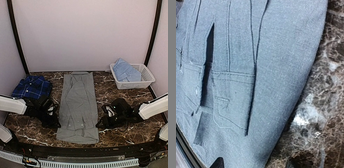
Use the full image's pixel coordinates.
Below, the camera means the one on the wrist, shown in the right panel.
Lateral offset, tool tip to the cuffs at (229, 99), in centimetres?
Relative to the jaws, the side-to-side position of the cuffs at (229, 99) is 2.3 centimetres to the left.
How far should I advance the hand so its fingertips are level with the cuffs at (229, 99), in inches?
Counting only the direction the gripper points, the cuffs at (229, 99) is ahead of the jaw tips by 1.9 inches.
